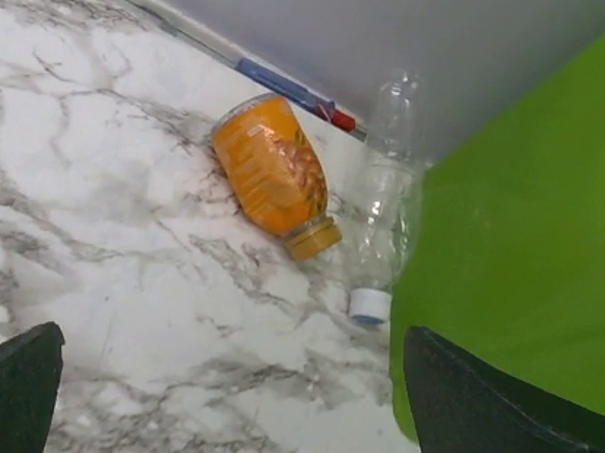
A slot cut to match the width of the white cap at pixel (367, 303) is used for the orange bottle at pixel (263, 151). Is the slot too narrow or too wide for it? too narrow
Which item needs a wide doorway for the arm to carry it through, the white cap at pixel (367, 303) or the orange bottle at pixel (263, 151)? the orange bottle
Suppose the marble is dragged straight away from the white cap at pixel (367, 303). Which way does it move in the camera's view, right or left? left
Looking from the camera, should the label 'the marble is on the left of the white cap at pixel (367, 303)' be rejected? no
